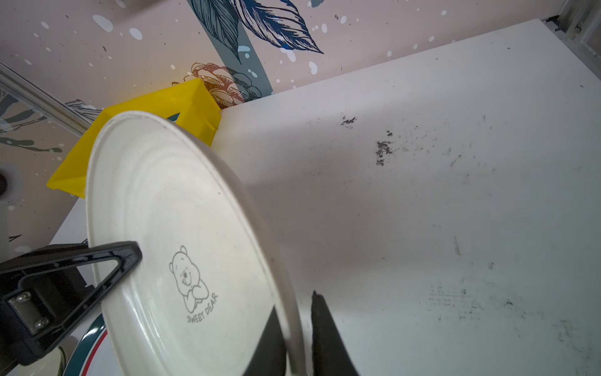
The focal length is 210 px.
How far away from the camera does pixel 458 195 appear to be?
0.273 meters

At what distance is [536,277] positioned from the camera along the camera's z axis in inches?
8.35

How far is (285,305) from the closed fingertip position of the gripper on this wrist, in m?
0.027

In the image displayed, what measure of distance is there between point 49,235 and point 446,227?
3.085 ft

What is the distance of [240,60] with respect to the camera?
0.488 m

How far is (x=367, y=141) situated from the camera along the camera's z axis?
0.362 metres

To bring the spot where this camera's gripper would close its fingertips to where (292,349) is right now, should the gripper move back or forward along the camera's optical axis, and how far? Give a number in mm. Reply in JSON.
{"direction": "back", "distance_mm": 26}

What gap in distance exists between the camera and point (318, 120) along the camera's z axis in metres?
0.427

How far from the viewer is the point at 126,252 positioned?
0.168 metres

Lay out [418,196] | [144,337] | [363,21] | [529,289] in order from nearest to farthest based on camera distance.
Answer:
[144,337], [529,289], [418,196], [363,21]

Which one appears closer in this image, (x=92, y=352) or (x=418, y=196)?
(x=418, y=196)

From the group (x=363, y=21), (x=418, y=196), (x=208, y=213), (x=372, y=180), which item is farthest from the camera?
(x=363, y=21)

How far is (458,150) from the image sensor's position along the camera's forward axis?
0.988ft

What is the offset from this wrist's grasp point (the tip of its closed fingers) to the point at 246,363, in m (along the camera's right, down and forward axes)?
(-0.028, 0.042, 0.022)

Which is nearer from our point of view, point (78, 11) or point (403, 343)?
point (403, 343)

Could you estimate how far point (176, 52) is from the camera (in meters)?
0.485

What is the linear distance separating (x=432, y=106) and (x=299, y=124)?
0.239m

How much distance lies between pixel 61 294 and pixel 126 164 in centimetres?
12.2

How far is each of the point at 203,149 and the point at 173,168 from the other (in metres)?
0.056

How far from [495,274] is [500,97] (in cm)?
25.3

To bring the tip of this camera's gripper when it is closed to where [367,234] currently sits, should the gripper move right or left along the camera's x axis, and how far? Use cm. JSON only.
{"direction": "right", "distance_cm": 9.3}

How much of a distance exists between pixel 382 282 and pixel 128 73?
27.98 inches

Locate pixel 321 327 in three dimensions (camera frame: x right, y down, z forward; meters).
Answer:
(0.007, 0.046, 0.073)

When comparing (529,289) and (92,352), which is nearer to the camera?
(529,289)

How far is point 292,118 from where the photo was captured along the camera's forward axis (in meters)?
0.457

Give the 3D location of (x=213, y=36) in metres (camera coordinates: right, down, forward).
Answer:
(-0.187, -0.299, 0.454)

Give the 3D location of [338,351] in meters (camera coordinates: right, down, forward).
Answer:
(0.012, 0.047, 0.063)
